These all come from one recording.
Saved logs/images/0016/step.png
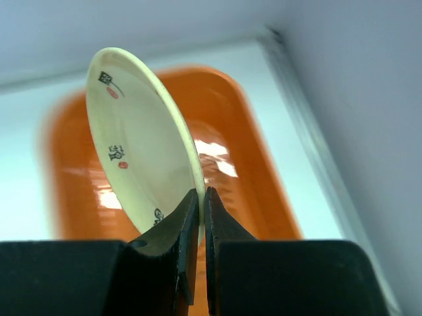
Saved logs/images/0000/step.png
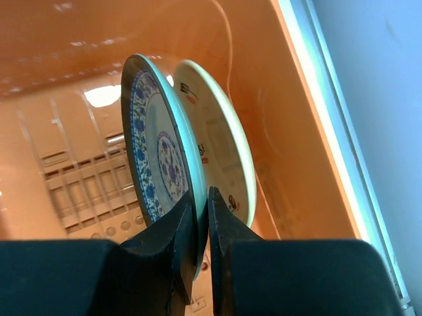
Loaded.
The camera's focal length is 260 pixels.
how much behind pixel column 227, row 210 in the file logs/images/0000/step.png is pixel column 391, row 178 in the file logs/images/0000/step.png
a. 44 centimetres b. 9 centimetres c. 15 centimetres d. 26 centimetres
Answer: d.
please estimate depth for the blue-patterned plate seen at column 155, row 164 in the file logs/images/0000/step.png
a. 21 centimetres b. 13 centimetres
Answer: a.
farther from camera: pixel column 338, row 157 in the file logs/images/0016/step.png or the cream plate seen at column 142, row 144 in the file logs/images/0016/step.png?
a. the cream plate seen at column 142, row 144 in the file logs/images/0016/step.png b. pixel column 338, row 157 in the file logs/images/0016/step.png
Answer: b.
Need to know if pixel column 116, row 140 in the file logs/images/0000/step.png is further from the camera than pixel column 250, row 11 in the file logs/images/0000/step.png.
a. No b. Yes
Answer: b.
